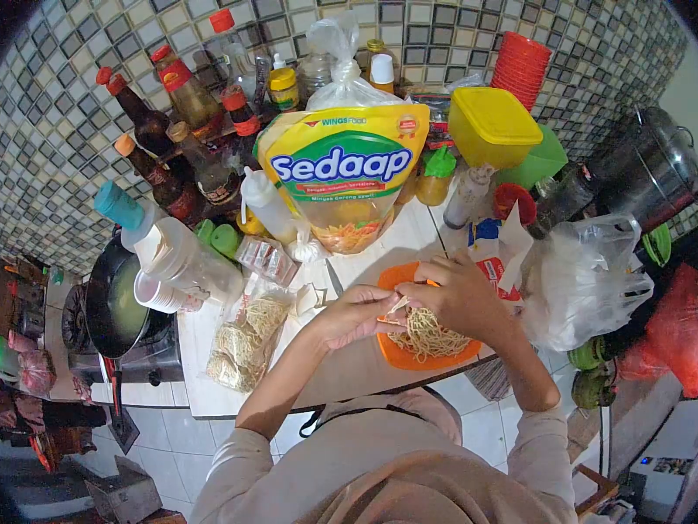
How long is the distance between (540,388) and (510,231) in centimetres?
25.0

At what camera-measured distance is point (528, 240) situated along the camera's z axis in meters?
0.346

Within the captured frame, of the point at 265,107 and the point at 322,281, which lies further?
the point at 322,281

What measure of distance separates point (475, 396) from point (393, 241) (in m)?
1.101

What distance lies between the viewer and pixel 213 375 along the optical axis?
387 millimetres

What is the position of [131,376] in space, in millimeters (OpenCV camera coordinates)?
(-634, 321, 529)

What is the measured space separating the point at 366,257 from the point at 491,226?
24.2cm

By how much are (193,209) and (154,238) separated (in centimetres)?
16.2

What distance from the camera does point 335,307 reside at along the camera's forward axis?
0.311 meters

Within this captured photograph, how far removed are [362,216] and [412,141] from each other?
0.751 ft

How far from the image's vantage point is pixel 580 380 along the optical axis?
3.418 ft

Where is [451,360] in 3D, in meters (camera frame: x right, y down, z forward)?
(0.166, 0.159, 0.392)

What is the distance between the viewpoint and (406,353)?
0.400 metres

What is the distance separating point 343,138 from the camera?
11.14 inches

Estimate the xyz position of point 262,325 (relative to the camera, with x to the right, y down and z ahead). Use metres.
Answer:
(-0.143, 0.103, 0.418)

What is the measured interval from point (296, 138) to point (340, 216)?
269mm

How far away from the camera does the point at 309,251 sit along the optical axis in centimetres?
47.9

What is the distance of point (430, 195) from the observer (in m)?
0.507

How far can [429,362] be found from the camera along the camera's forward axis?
39.1 cm
